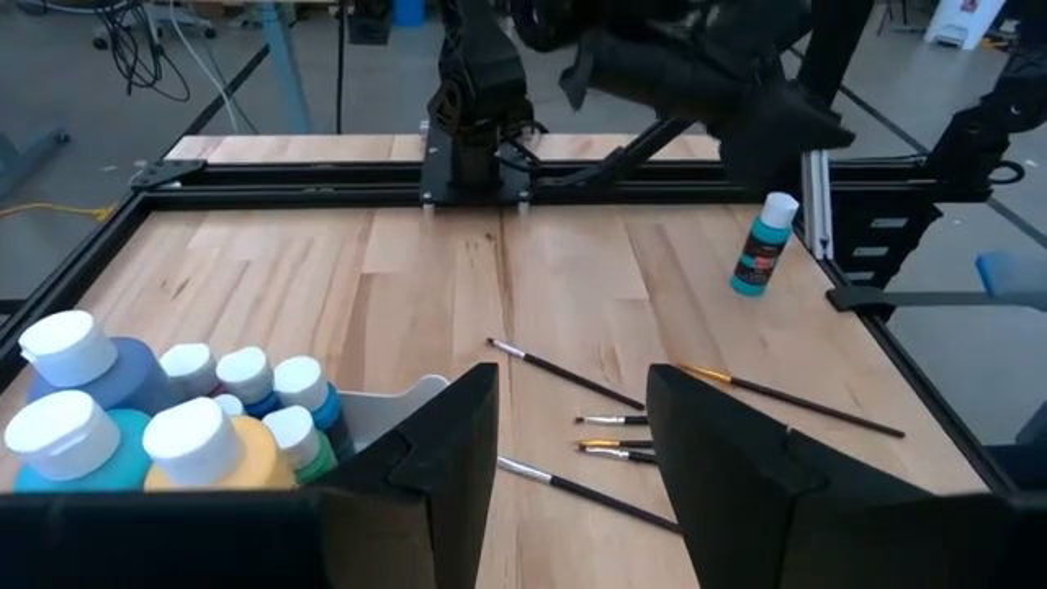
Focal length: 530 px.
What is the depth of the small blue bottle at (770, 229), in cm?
50.5
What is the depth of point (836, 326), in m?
0.49
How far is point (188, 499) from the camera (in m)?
0.04
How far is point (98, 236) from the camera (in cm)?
52.2
